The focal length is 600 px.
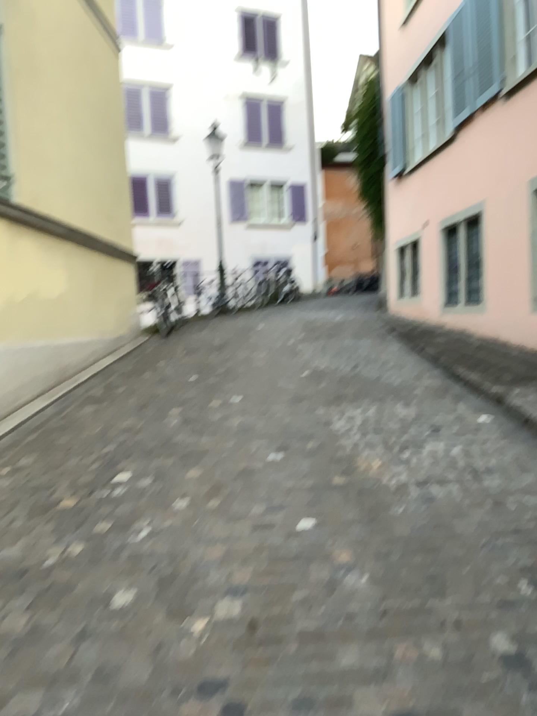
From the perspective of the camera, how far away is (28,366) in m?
4.75

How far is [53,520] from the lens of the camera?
299 centimetres

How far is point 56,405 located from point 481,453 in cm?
324

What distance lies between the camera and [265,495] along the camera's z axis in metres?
3.26

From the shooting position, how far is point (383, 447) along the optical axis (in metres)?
4.01

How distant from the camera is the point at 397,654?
77.6 inches

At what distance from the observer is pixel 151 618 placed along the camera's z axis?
2.19 metres

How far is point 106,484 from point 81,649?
141 centimetres

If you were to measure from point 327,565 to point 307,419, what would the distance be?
217 cm

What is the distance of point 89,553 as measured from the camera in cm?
267

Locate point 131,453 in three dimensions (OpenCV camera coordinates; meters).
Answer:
(-0.88, 0.67, 3.88)

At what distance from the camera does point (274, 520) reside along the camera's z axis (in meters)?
2.95

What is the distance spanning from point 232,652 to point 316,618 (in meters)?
0.34

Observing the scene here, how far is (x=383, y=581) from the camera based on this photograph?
2.40 meters

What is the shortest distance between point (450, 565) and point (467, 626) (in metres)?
0.42

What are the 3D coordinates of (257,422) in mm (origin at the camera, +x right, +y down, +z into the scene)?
(-77, 552, 4586)

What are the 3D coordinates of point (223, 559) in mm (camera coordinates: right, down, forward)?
(-187, 898, 2576)

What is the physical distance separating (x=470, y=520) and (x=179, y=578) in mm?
1413
